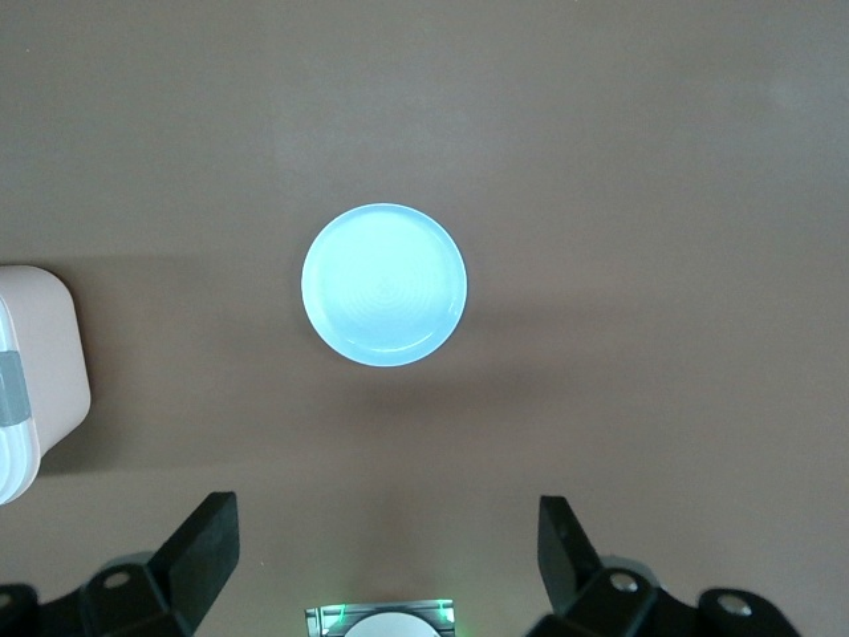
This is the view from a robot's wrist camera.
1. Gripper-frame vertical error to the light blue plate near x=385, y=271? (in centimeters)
up 7
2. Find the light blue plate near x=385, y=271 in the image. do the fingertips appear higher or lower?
lower
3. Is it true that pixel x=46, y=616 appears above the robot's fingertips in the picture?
no
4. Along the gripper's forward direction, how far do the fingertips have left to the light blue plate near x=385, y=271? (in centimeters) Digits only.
43
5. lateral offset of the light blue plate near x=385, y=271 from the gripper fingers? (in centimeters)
left 3
